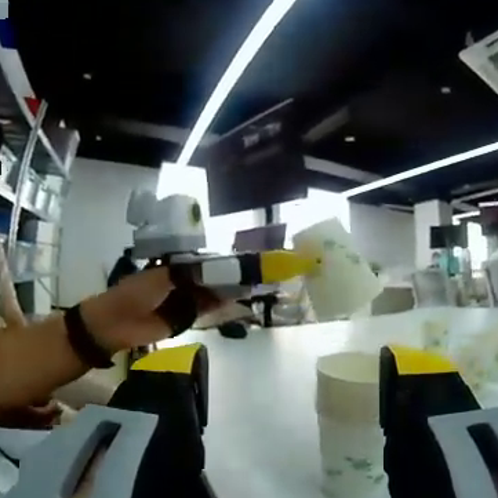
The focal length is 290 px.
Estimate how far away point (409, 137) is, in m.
3.853
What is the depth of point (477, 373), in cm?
29.6
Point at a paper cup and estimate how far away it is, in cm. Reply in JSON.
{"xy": [345, 284], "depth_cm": 23.9}
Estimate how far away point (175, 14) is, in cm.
196.7
